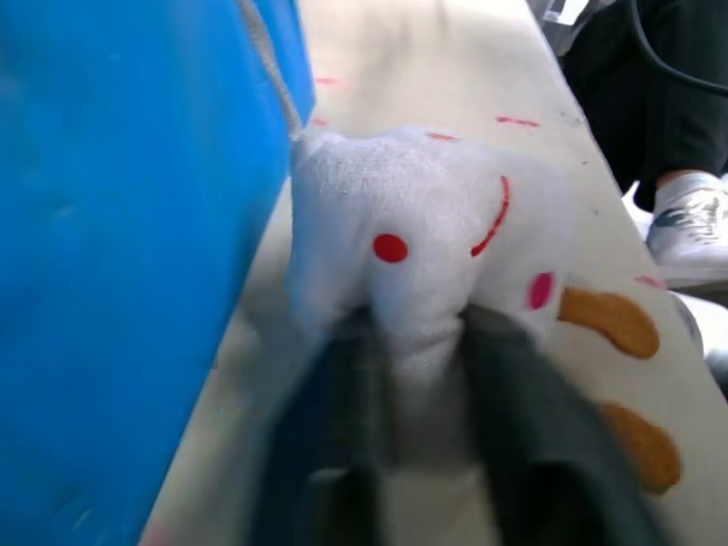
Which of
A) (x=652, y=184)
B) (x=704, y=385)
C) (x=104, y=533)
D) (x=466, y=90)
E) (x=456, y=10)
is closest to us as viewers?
(x=104, y=533)

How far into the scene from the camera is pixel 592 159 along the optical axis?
7.41 inches

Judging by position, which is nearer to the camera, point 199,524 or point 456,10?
point 199,524

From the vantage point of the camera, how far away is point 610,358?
0.392 feet

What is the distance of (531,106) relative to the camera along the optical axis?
8.32 inches

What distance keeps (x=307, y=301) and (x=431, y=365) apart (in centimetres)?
2.7

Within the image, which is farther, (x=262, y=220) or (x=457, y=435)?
(x=262, y=220)

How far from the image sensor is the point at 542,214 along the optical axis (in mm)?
96

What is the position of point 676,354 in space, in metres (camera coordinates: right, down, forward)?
(0.083, 0.022, 0.122)

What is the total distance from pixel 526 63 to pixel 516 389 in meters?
0.226

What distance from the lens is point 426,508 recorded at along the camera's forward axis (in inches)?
3.30

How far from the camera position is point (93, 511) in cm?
7.5

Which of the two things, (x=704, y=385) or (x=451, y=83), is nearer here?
(x=704, y=385)

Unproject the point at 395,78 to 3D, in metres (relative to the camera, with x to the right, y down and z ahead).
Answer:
(0.014, -0.088, 0.212)

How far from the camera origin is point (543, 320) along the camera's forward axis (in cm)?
10.1

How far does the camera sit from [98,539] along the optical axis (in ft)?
0.251

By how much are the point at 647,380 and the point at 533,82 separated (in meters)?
0.166

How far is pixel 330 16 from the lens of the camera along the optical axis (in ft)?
0.824

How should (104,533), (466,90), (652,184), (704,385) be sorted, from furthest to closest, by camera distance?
(652,184) → (466,90) → (704,385) → (104,533)

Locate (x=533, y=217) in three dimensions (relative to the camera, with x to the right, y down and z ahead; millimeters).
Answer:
(35, -11, 95)

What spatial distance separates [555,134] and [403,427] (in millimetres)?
159

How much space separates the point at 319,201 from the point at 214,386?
47mm

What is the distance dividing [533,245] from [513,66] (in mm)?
178
